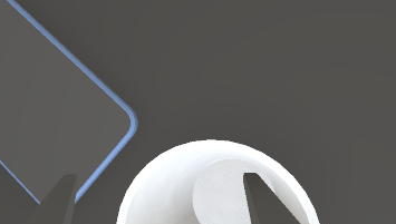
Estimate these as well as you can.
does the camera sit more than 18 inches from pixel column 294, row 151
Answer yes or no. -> No.
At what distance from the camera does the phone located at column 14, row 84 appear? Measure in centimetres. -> Depth: 24.6 centimetres.
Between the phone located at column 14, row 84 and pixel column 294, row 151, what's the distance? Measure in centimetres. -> Roughly 15.9 centimetres.
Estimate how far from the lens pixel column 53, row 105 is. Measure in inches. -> Somewhere near 9.5 inches.
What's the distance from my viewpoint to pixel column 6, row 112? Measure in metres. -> 0.246 metres, roughly.
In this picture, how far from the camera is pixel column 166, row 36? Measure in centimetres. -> It's about 24.1 centimetres away.
